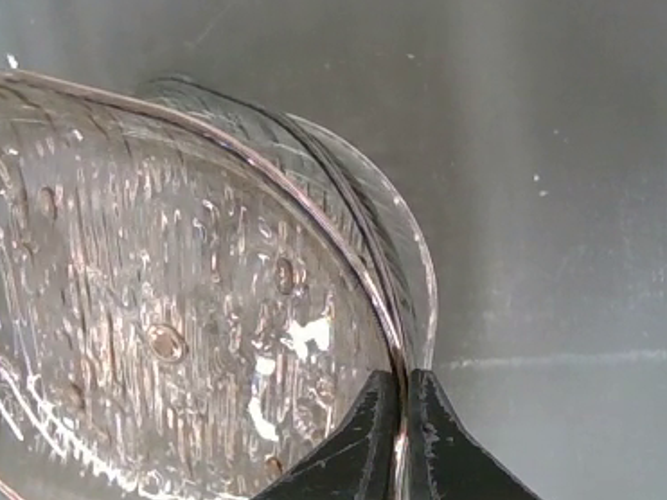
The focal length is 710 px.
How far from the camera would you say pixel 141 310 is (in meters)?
0.19

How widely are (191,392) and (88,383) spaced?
0.100 ft

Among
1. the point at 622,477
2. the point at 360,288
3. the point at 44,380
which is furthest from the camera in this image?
the point at 622,477

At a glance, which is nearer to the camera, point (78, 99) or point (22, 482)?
point (78, 99)

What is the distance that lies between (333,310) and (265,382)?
0.03 m

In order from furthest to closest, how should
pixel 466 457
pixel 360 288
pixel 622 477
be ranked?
pixel 622 477 → pixel 360 288 → pixel 466 457

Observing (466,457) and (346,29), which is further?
(346,29)

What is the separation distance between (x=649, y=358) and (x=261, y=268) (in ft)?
0.43

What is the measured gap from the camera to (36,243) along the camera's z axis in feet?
0.62

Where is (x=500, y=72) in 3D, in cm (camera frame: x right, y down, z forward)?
(5.0, -5.3, 20.9)

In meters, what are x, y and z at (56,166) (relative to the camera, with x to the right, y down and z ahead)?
(-0.066, -0.020, 0.179)

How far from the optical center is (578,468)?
0.763 feet

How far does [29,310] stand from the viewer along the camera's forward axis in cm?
19.6

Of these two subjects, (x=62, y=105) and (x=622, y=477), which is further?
(x=622, y=477)

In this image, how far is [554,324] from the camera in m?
0.22

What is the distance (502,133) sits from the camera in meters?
0.21

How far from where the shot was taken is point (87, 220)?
0.18 metres

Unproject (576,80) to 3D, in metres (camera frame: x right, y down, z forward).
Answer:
(0.071, -0.050, 0.203)

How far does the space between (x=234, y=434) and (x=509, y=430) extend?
10.0cm

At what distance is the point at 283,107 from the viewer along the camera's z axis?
0.23 metres

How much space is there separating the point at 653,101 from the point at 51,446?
7.82 inches

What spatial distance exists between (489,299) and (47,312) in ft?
0.43

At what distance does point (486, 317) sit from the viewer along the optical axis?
229mm
